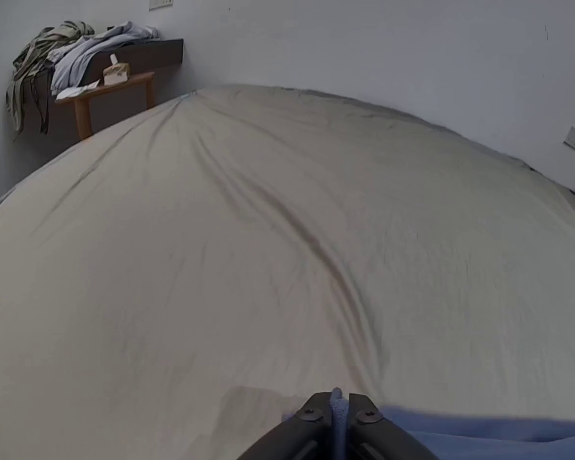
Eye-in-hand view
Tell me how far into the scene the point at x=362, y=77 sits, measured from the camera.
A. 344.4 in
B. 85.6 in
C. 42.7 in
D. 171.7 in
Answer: C. 42.7 in
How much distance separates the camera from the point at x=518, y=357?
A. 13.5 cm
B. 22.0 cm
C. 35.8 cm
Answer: B. 22.0 cm
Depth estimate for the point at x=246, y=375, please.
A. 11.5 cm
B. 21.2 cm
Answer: B. 21.2 cm
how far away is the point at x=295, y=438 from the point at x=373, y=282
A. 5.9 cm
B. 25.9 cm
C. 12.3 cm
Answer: B. 25.9 cm
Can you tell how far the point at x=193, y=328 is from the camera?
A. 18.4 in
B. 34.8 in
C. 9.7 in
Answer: C. 9.7 in
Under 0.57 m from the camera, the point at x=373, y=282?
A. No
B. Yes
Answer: B. Yes
